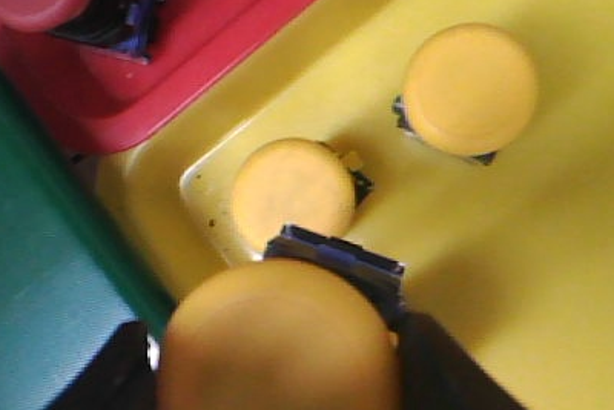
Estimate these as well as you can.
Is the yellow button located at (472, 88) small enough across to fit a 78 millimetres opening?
Yep.
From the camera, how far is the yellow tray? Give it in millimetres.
Approx. 282 millimetres.
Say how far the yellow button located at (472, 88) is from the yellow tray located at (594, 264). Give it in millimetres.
Approx. 105 millimetres.
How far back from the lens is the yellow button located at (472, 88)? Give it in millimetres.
Approx. 221 millimetres.
